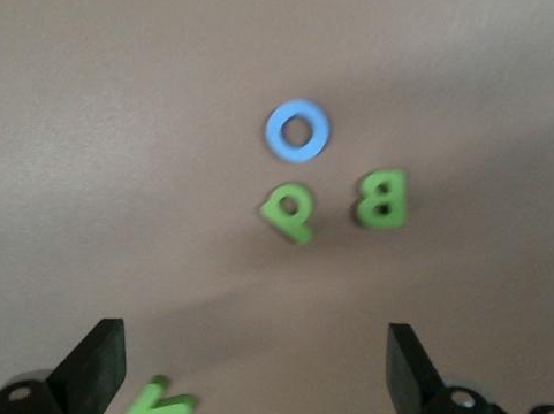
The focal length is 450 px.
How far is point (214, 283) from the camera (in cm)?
26.3
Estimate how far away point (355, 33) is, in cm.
25.0
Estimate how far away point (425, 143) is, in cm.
25.7
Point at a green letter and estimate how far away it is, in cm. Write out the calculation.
Pixel: (289, 222)
Endpoints: (280, 229), (310, 192)
Apparent size = sqrt((310 - 280)^2 + (229 - 192)^2) = 48 px
Real size: about 2.8 cm
Depth = focal length * real size / apparent size = 450 * 2.8 / 48 = 26.2 cm
